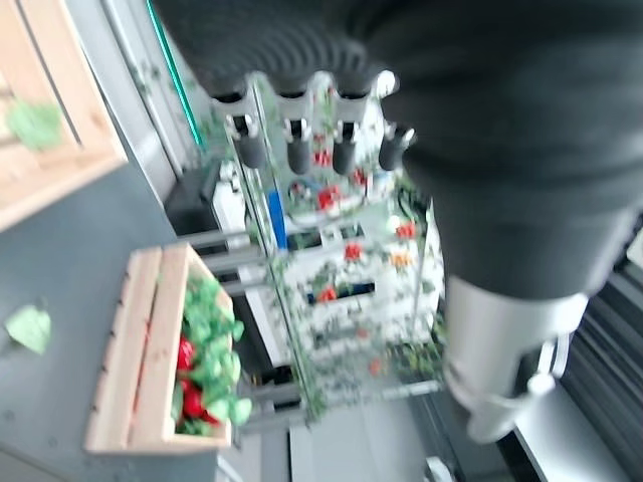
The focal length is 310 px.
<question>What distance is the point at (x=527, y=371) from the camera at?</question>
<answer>about 0.079 metres</answer>
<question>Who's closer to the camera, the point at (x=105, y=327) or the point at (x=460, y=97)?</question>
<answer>the point at (x=460, y=97)</answer>
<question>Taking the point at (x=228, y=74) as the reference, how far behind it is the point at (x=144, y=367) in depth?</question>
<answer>about 0.377 metres</answer>
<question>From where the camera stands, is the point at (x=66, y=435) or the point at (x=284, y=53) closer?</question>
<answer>the point at (x=284, y=53)</answer>
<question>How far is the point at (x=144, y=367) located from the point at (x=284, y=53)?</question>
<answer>about 0.509 metres</answer>
